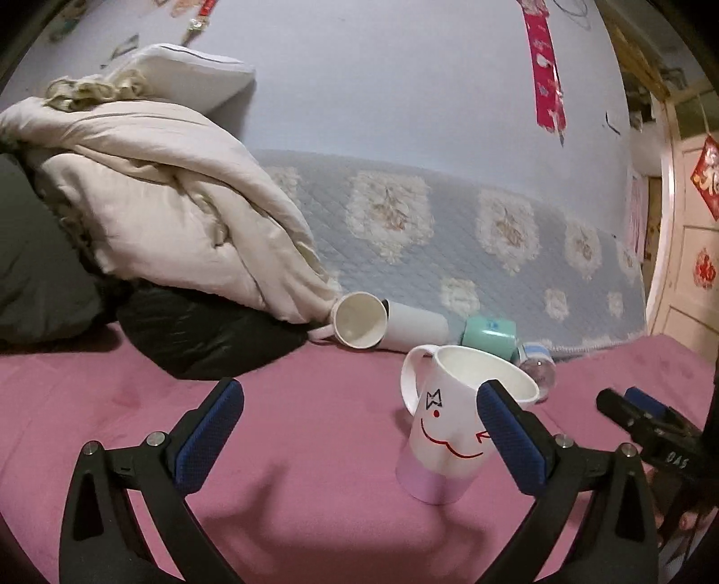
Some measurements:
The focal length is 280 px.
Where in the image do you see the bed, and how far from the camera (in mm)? <315, 427>, 227 millimeters
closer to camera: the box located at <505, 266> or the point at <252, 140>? I'd need a view that shows the box, and this one doesn't.
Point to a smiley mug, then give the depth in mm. <443, 431>, 144 millimeters
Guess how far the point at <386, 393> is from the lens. I'd estimate 307 millimeters.
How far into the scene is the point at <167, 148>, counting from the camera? Depth: 227 millimeters.
